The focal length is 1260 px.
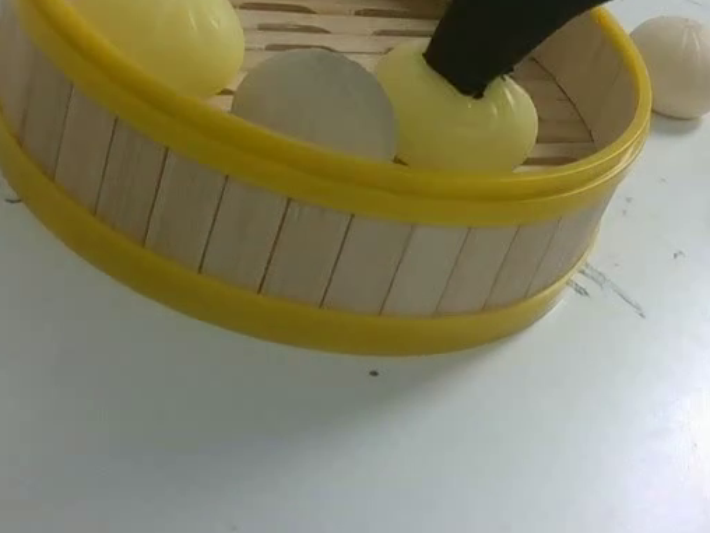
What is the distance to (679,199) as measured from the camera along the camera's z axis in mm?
514

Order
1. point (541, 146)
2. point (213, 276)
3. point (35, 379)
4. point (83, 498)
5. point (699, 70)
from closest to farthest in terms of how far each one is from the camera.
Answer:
1. point (83, 498)
2. point (35, 379)
3. point (213, 276)
4. point (541, 146)
5. point (699, 70)

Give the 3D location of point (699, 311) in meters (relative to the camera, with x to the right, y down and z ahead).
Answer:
(0.125, 0.016, 0.454)

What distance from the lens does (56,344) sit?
0.353 m

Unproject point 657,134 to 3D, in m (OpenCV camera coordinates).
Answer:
(0.134, -0.058, 0.552)

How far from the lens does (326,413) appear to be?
14.24 inches

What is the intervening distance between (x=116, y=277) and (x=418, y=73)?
4.60 inches

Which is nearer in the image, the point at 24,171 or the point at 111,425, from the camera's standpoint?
the point at 111,425

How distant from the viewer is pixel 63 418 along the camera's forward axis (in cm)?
33.3

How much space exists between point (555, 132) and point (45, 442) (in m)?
0.225

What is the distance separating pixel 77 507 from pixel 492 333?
14.8cm

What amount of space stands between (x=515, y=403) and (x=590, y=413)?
0.026 m

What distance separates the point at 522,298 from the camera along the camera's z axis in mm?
403

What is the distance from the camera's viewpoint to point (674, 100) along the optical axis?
1.816ft

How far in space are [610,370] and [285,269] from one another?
0.388 feet

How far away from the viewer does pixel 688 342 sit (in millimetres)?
437

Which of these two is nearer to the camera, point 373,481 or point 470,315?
point 373,481

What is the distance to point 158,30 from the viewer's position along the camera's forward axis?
1.259ft

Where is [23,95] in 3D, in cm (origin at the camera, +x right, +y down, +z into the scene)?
(-10.0, -5.1, 38.5)

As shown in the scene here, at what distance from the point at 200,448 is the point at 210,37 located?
0.133m

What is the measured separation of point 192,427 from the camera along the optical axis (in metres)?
0.344

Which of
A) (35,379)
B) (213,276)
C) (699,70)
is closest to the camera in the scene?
(35,379)

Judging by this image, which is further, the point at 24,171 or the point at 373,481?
the point at 24,171
